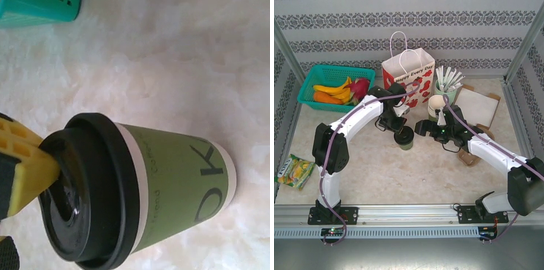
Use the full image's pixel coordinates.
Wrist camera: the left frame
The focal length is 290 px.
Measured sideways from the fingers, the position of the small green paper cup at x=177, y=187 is 12 mm to the right.
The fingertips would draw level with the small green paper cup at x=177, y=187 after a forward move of 66 mm.
